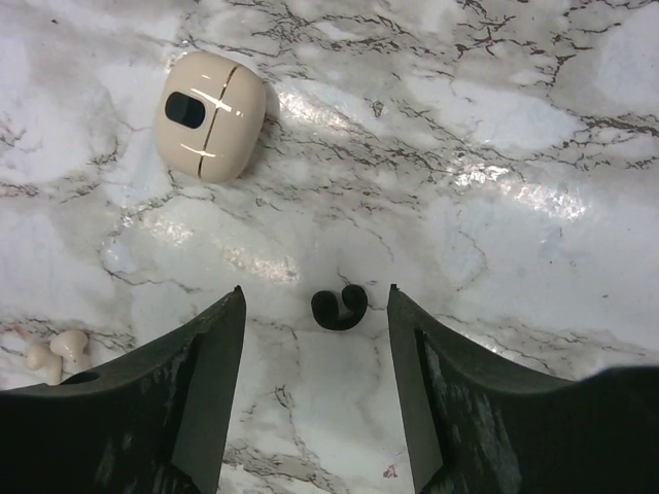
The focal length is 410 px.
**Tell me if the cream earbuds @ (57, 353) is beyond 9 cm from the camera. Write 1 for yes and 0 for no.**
1

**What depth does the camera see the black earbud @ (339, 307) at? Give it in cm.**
20.0 cm or so.

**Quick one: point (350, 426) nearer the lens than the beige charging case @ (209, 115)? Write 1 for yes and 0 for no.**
0

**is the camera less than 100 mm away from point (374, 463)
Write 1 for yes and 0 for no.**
0

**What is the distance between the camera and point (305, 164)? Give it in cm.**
19.0 cm, roughly.

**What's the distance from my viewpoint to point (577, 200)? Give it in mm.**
177 mm, roughly.

